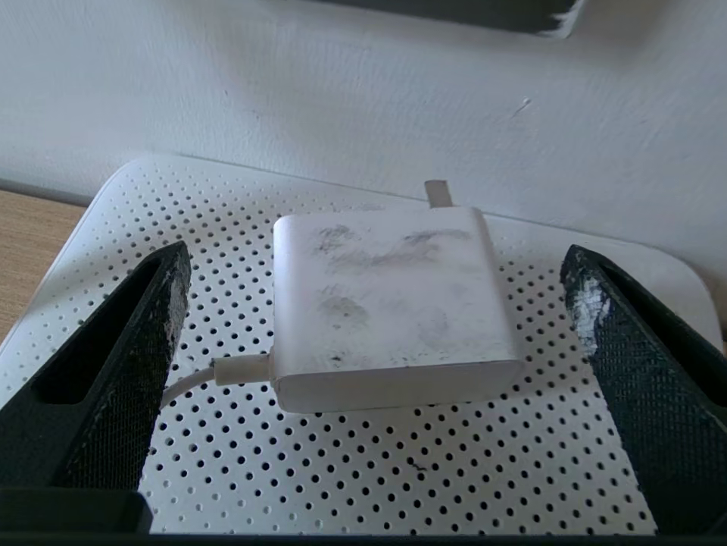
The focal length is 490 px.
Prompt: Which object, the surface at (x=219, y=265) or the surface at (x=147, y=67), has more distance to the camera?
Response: surface at (x=219, y=265)

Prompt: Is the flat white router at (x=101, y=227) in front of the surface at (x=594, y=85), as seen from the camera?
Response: No.

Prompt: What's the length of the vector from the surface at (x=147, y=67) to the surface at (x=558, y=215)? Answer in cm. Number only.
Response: 14.2

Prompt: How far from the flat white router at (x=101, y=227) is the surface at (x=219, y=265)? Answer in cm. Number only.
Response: 4.5

